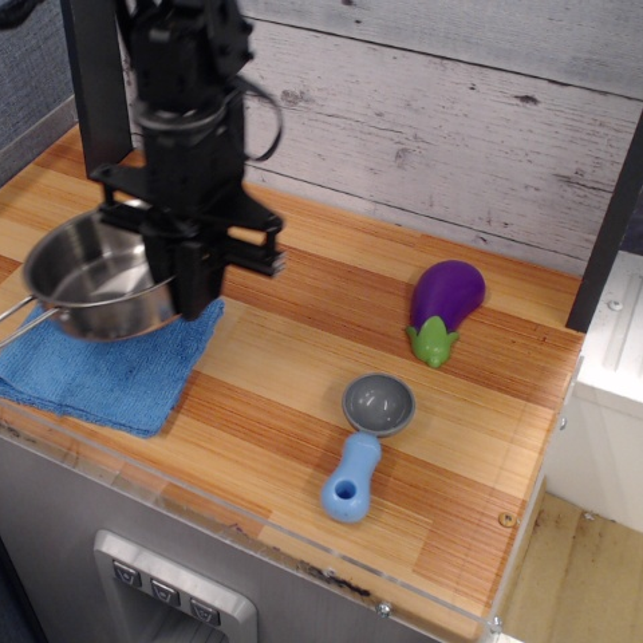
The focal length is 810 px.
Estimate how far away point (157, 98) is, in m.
0.341
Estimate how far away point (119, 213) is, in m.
0.405
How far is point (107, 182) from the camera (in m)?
0.401
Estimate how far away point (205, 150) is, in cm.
35.8
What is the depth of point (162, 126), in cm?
33.8
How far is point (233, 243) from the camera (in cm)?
38.2
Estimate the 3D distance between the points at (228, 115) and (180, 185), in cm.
3.8
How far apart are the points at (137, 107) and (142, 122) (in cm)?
1.0
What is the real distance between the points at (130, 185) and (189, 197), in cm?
3.7
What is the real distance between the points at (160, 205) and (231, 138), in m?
0.045
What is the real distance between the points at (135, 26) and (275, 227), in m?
0.101
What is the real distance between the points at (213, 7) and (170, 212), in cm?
9.7
